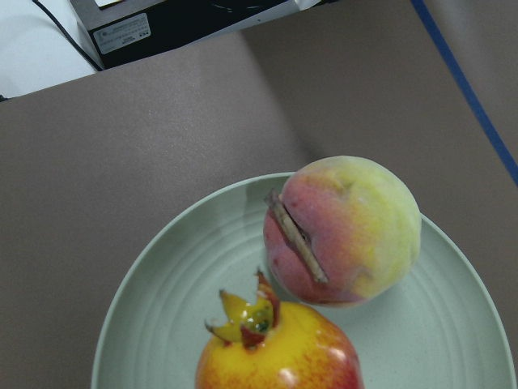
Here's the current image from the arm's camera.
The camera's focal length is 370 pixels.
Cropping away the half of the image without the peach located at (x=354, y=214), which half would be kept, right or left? Right
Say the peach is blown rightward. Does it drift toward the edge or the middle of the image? The edge
